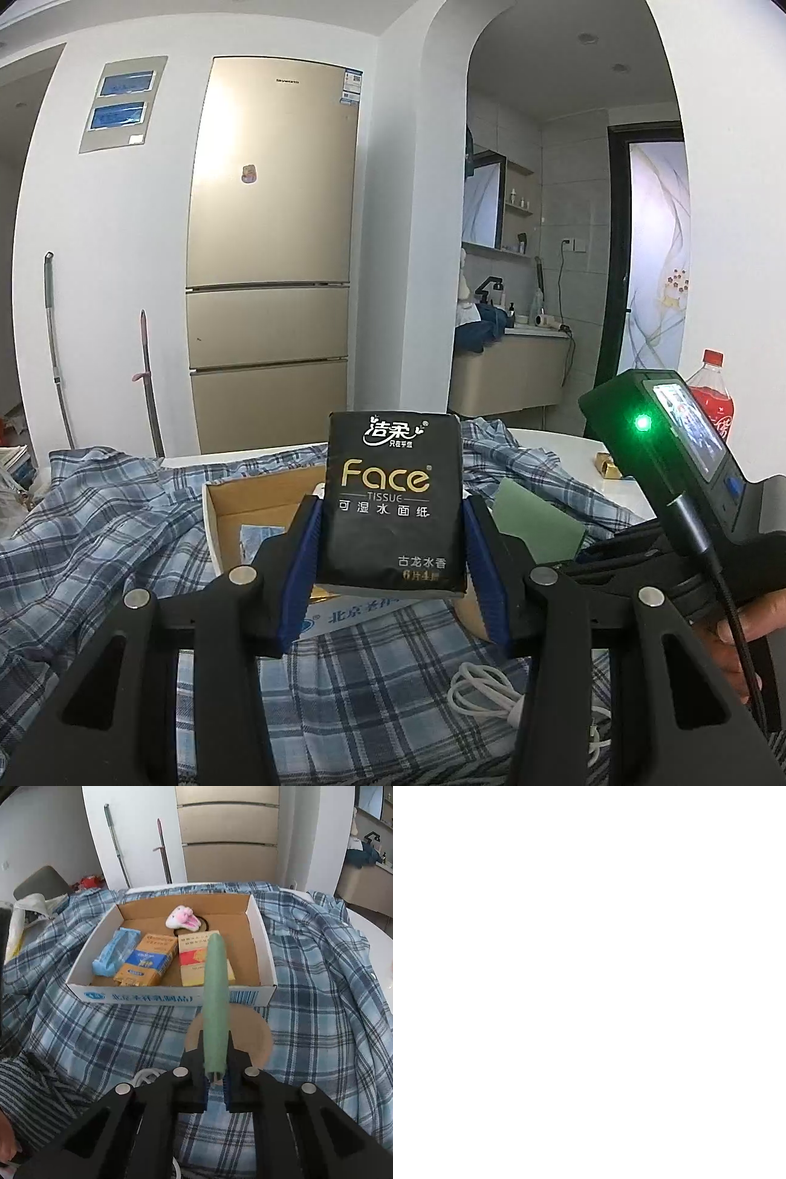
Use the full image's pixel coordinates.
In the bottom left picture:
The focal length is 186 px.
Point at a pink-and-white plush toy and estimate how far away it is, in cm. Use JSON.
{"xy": [183, 917], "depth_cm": 25.8}
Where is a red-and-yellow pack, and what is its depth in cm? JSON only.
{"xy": [192, 961], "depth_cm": 20.8}
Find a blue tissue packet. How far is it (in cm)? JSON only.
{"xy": [115, 955], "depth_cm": 22.3}
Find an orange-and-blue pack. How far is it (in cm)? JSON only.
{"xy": [146, 961], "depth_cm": 21.7}
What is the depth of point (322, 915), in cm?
23.2
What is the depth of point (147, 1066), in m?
0.166
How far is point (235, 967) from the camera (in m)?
0.232
